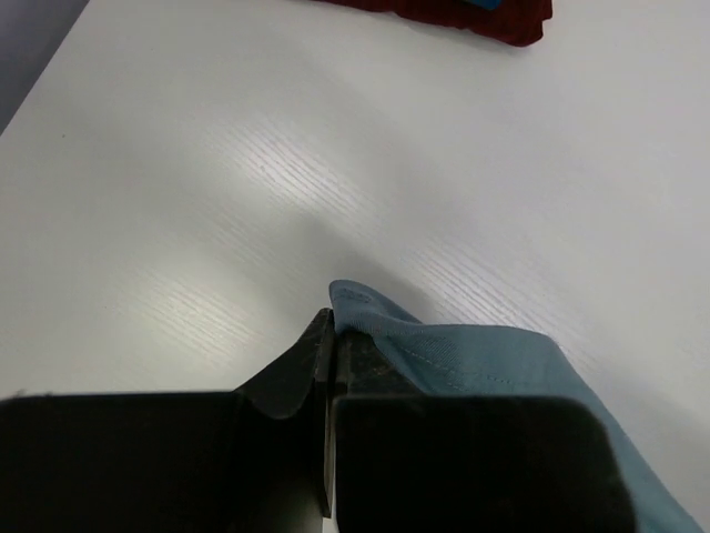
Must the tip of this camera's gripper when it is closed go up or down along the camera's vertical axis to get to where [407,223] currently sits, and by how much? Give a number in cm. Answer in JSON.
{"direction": "up", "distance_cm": 5.4}

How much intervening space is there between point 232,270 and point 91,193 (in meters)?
0.111

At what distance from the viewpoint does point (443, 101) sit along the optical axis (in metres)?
0.323

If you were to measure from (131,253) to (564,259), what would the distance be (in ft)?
1.090

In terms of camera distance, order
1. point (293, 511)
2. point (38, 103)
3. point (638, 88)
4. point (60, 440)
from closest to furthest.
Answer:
point (60, 440)
point (293, 511)
point (38, 103)
point (638, 88)

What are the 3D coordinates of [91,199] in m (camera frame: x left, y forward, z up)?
(0.189, 0.304, 0.052)

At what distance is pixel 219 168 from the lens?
1.024 feet

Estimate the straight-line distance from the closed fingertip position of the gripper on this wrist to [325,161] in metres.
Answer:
0.197

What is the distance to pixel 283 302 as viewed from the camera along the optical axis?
0.330m

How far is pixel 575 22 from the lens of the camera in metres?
0.325

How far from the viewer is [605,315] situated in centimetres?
35.7

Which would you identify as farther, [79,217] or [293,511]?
[79,217]

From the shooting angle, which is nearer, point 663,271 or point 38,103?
point 38,103

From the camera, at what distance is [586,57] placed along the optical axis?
12.96 inches

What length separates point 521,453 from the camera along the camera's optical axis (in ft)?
0.100

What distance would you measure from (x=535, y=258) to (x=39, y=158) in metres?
0.371

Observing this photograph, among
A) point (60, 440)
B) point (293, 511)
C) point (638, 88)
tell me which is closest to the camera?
point (60, 440)

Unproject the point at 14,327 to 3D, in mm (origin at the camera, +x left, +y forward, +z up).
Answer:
(247, 309, -39)

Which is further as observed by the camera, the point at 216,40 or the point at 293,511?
the point at 216,40

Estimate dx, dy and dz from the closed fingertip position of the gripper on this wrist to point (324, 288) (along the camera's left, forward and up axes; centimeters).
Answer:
(2.0, 18.3, 0.5)

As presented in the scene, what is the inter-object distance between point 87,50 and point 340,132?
18.0 cm

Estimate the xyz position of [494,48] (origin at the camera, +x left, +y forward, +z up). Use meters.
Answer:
(-0.102, 0.322, 0.168)

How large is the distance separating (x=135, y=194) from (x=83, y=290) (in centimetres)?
7.9

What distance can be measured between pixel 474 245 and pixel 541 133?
3.96 inches

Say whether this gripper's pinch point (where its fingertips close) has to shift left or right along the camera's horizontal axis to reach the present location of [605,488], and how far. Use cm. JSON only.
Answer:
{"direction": "right", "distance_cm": 2.3}

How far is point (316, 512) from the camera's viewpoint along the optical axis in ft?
0.257

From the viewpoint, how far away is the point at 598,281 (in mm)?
353
